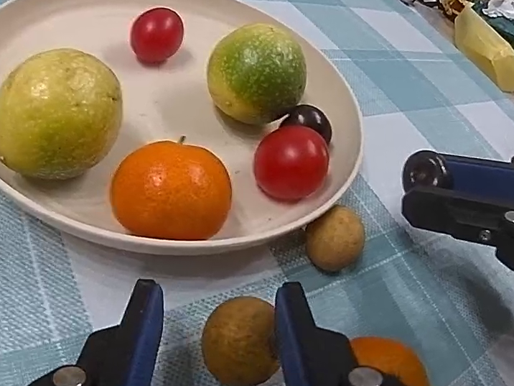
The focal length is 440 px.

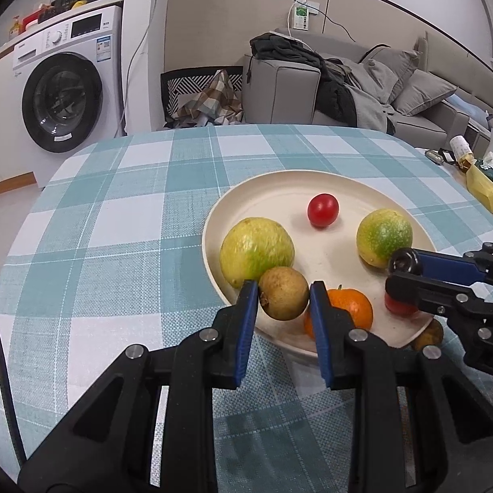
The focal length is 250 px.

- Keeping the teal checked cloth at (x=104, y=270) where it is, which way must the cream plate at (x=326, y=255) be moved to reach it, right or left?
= left
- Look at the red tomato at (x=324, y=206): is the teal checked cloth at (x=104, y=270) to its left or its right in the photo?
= left
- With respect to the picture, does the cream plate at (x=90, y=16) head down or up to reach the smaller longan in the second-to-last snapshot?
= down
